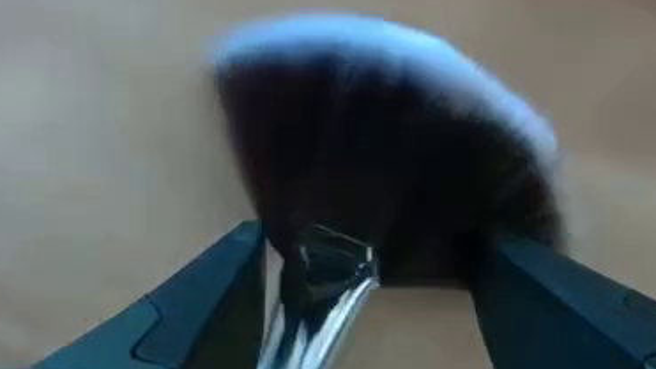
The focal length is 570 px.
Q: Work out how far the fan-headed brush at (379, 156) is from the camera's viewpoint. [centimetres] Answer in a sentence.
A: In camera coordinates, the fan-headed brush at (379, 156) has a depth of 11 centimetres.
Q: Determine whether the surface at (381, 269) is positioned at a distance of less than 5 centimetres from the camera. Answer yes or no.
A: No
Q: Based on this photo, what's the distance between the surface at (45, 331) and the surface at (381, 269)? [centimetres] Reply in plain English.
A: Straight-line distance, the surface at (45, 331) to the surface at (381, 269): 8 centimetres.
Q: Tell me how far into the scene the surface at (59, 255) sits, measured from the camera. [centimetres] Answer in a sentence.
A: Seen from the camera, the surface at (59, 255) lies at a depth of 13 centimetres.
Q: Distance from the surface at (85, 276) to the fan-headed brush at (379, 156)? [centimetres] Answer in a sentence.
A: The actual distance between the fan-headed brush at (379, 156) and the surface at (85, 276) is close to 7 centimetres.
Q: Check if the surface at (228, 368) is closer to camera than the surface at (278, 202). Answer yes or no.
A: Yes
Q: Depth estimate for the surface at (377, 279), please. [centimetres] Answer in a sentence.
A: From the viewpoint of this photo, the surface at (377, 279) is 11 centimetres away.
Q: Depth to the surface at (85, 276), please. [centimetres] Answer in a sentence.
A: Along the camera's viewing axis, the surface at (85, 276) is 13 centimetres out.
